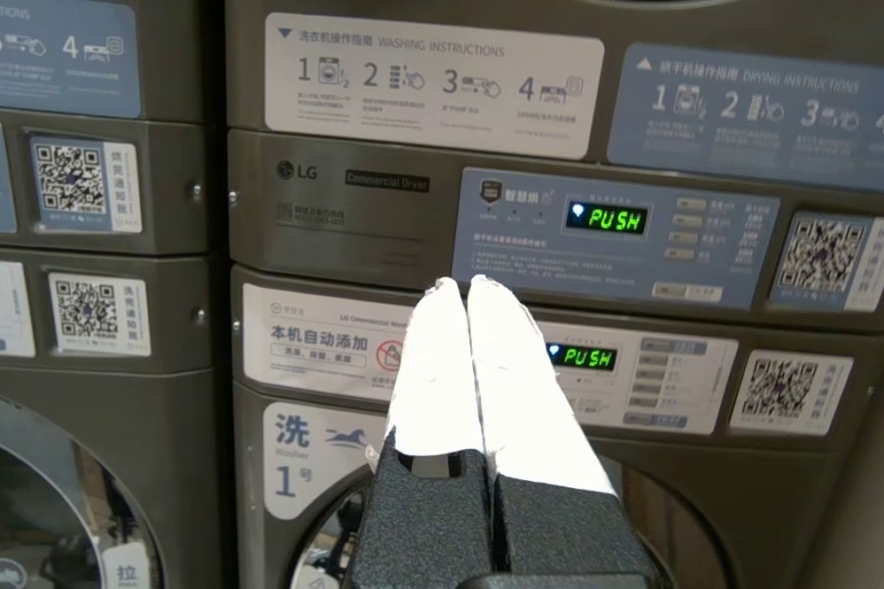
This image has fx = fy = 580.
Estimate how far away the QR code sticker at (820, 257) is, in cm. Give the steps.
True size ≈ 6.6 cm
Opposite edges: (814, 291), (828, 220)
Size in the image = √((828 - 814)² + (291 - 220)²) = 72 px
Depth = focal length × true size / size in the image = 580 × 6.6 / 72 = 53.2 cm
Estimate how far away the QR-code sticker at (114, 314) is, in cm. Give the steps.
True size ≈ 9.8 cm
Opposite edges: (53, 311), (148, 317)
Size in the image = √((148 - 53)² + (317 - 311)²) = 95 px
Depth = focal length × true size / size in the image = 580 × 9.8 / 95 = 59.8 cm
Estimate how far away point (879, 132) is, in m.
0.49
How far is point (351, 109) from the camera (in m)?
0.50
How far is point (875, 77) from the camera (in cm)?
47.4
